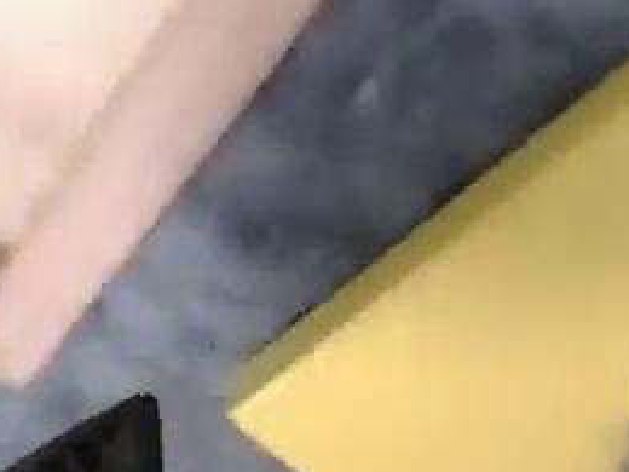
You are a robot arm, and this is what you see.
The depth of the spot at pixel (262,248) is 13 centimetres.
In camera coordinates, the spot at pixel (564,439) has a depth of 13 centimetres.
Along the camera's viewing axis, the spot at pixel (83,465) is 11 centimetres out.
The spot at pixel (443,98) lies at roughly 12 centimetres from the camera.
